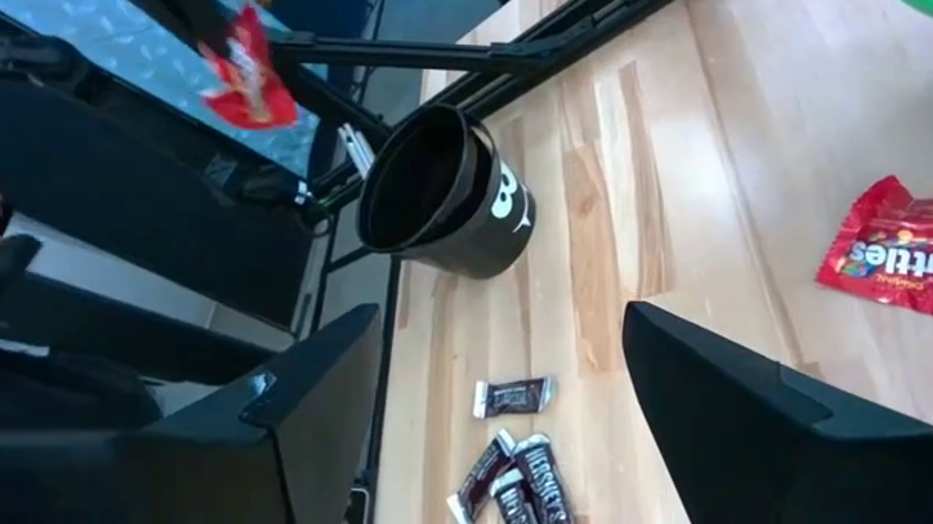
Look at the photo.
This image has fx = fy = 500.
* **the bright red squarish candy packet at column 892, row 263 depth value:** 26.3 cm
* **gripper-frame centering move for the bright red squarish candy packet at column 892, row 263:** 21.5 cm right; 4.6 cm down
